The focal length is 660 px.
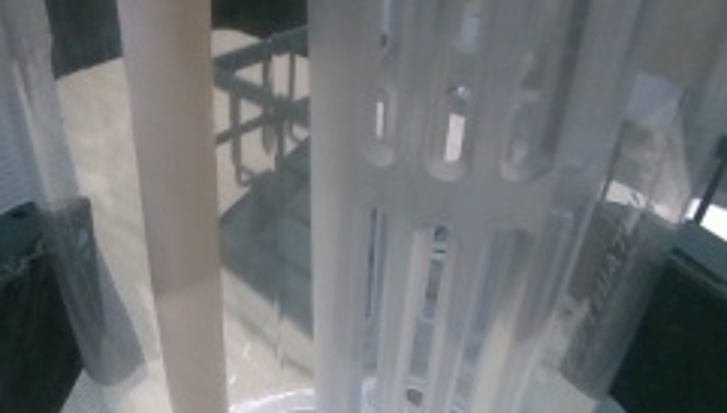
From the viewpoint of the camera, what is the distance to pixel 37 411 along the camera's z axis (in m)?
0.072

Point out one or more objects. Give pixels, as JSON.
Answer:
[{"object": "tumbler", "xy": [450, 125]}, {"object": "pale straw", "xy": [164, 125]}]

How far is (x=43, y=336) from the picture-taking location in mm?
74

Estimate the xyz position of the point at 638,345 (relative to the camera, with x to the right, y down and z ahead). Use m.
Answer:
(0.034, 0.017, 0.089)

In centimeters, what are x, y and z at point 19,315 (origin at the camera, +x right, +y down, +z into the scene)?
(-3.8, 1.2, 6.9)

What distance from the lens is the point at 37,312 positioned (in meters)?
0.073

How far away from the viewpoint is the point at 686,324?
0.081 meters

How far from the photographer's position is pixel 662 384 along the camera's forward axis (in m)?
0.085

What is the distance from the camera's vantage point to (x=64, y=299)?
78 mm

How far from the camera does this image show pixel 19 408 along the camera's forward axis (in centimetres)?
6.8

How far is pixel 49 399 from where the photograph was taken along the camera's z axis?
0.075 metres
